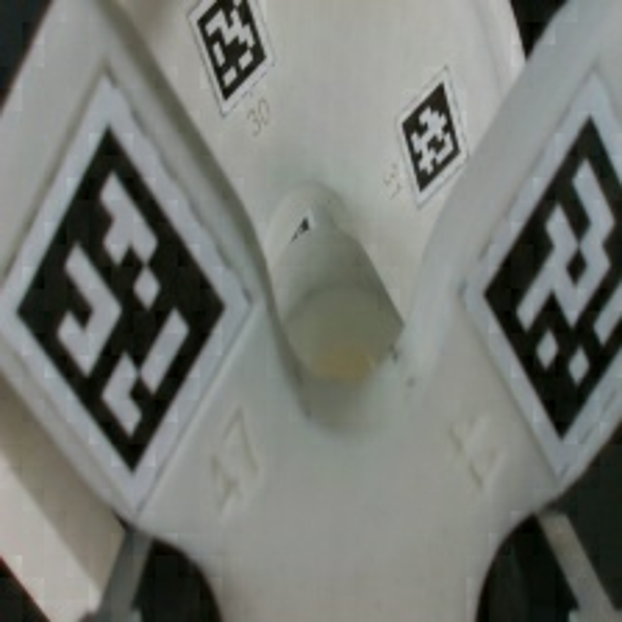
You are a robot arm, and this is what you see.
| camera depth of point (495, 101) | 7.8 inches |
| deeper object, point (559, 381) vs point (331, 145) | point (331, 145) |
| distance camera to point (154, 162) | 2.1 inches |
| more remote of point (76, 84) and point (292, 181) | point (292, 181) |
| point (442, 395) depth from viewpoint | 2.6 inches |
